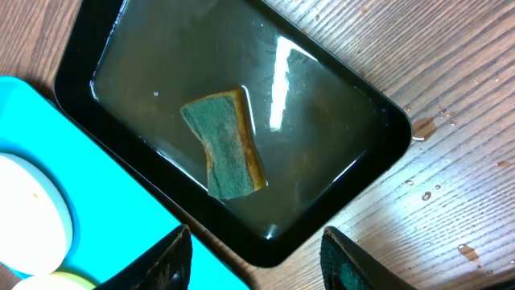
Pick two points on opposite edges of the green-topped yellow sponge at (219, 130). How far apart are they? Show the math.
Real size ≈ 9.3 cm
Opposite edges: (211, 95), (235, 196)
Size in pixels = sqrt((235 - 211)^2 + (196 - 95)^2) = 104 px
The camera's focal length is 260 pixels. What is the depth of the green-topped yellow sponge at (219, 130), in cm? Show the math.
Depth = focal length * real size / size in pixels = 260 * 9.3 / 104 = 23.2 cm
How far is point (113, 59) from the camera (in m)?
0.261
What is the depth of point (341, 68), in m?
0.211
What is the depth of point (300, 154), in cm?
24.1
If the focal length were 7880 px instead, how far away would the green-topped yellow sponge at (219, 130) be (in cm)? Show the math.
Depth = focal length * real size / size in pixels = 7880 * 9.3 / 104 = 704.7 cm
